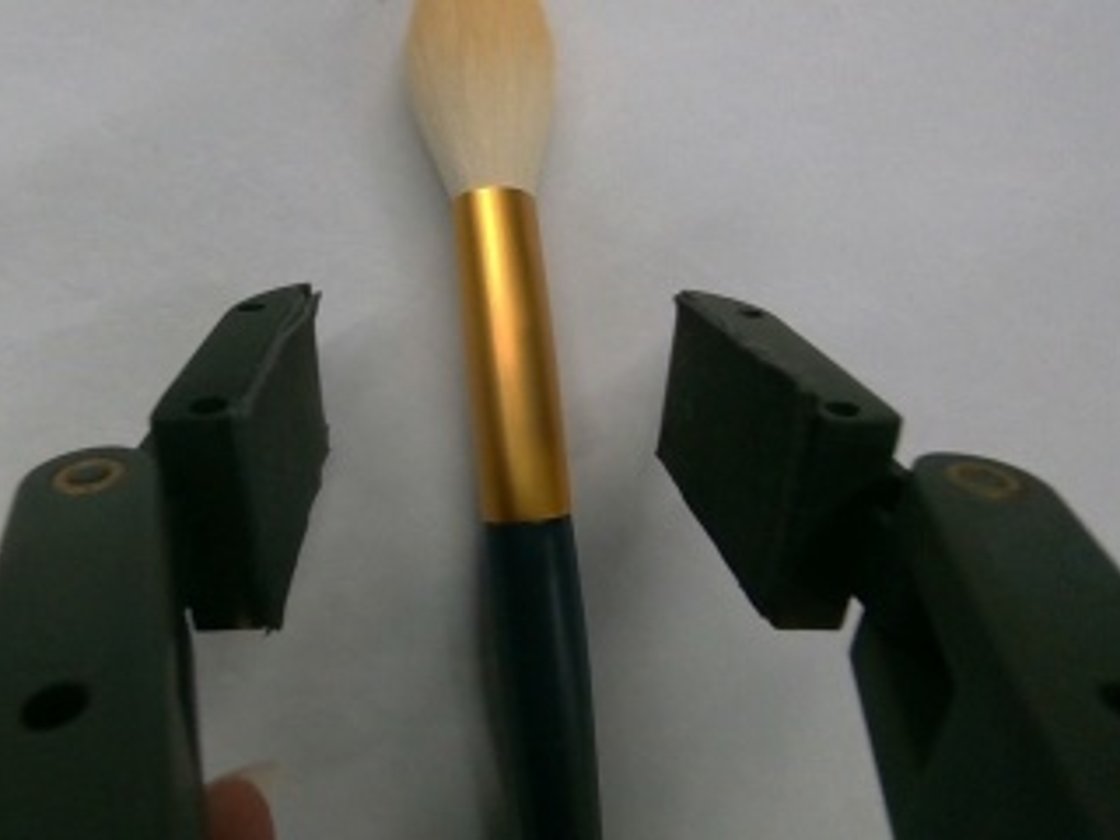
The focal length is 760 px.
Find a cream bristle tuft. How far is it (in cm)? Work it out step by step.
Location: (481, 47)
Edges: (414, 98), (551, 98)
Span in the image = 551 − 414 = 137 px
Actual span ≈ 1.9 cm
Distance from the camera = focal length × actual span / span in the image = 760 × 1.9 / 137 = 10.5 cm
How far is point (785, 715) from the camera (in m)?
0.119
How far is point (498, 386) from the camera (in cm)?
10.5
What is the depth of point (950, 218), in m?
0.124
